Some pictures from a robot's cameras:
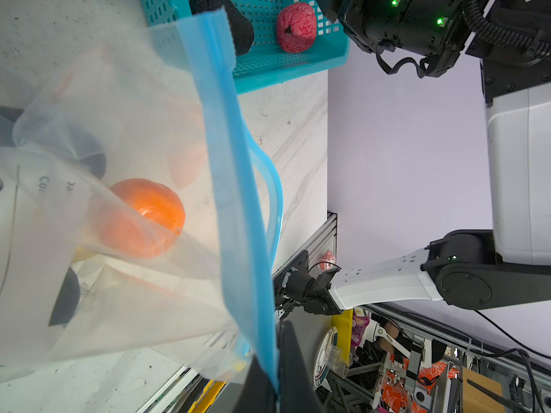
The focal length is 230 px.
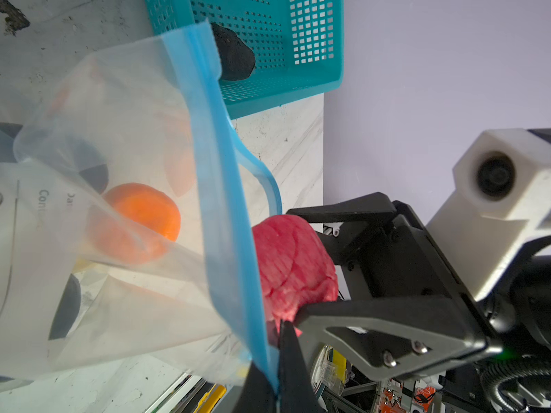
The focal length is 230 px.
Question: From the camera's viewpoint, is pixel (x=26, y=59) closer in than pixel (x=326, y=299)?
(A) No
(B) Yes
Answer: (A) No

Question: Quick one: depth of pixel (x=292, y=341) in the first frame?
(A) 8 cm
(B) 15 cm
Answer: (A) 8 cm

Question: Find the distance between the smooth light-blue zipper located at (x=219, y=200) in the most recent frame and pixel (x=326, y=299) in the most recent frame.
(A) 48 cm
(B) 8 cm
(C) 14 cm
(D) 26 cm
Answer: (B) 8 cm

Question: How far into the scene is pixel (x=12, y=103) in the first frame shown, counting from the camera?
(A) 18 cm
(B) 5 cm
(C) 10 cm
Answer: (A) 18 cm

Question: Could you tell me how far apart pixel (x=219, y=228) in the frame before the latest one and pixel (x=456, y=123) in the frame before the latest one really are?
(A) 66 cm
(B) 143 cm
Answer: (A) 66 cm

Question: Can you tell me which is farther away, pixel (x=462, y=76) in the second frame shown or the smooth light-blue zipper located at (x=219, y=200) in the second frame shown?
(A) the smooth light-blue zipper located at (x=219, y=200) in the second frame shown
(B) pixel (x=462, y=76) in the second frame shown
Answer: (B) pixel (x=462, y=76) in the second frame shown

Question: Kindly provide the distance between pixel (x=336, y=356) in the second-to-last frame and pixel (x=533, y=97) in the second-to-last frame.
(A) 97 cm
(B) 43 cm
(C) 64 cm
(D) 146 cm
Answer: (A) 97 cm

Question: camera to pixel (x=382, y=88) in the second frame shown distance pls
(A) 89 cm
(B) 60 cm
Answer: (B) 60 cm

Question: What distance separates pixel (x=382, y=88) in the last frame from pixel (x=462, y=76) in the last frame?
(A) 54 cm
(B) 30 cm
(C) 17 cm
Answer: (C) 17 cm

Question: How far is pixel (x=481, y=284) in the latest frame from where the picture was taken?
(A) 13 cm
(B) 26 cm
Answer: (A) 13 cm

